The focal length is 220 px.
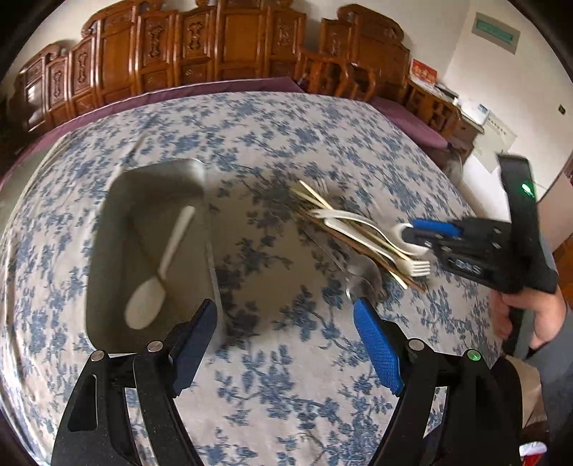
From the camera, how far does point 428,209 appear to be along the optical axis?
0.339 metres

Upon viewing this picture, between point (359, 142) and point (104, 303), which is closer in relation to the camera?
point (104, 303)

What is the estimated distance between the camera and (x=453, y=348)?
199mm

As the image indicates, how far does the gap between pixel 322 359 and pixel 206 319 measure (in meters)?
0.133

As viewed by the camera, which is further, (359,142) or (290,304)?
(359,142)

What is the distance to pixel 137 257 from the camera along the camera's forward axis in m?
0.208

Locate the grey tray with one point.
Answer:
(107, 229)

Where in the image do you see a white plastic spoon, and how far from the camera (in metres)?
[145, 303], 0.167 metres

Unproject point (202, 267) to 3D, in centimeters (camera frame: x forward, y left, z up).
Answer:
(21.7, 8.7, -2.4)

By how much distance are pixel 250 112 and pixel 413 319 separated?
501mm

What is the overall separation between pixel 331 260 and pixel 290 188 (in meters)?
0.121

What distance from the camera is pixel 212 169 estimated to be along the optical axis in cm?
30.5

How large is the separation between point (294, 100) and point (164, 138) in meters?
0.369

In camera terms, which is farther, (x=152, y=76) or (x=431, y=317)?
(x=152, y=76)

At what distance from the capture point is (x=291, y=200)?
11.45 inches

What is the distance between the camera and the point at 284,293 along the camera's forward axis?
0.712 feet

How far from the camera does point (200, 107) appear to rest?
434 millimetres

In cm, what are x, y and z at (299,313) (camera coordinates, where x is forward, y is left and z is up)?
(20.7, -1.3, -6.7)

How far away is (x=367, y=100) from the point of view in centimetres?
70.9
